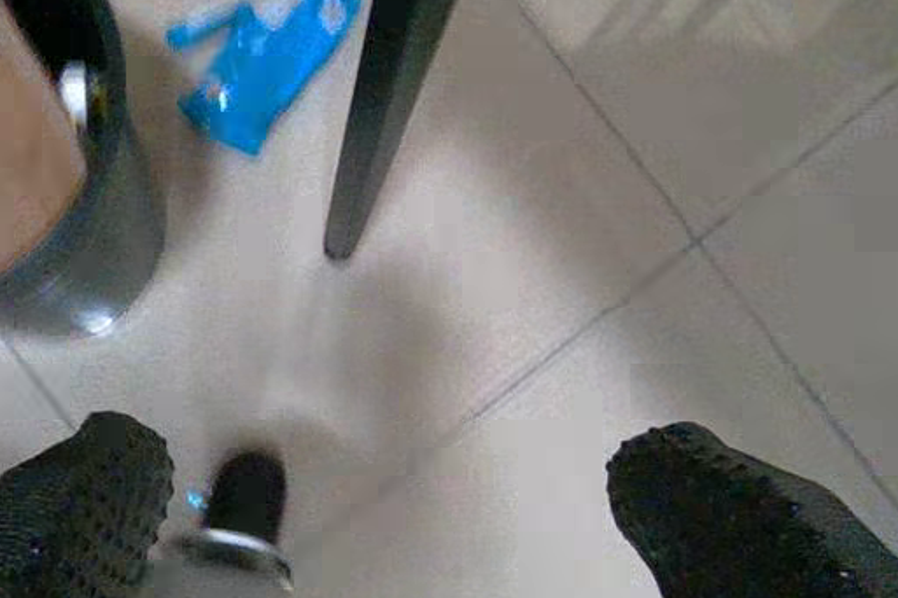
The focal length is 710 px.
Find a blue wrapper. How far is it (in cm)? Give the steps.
Pixel: (273, 51)
Edges: (215, 12), (307, 82)
Size in pixels = sqrt((307 - 215)**2 + (82 - 12)**2) = 116 px
Actual size ~ 9.8 cm
Distance = focal length * actual size / size in pixels = 710 * 9.8 / 116 = 60.0 cm
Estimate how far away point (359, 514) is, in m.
0.61
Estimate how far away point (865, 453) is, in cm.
63.9
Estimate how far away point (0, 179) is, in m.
0.46
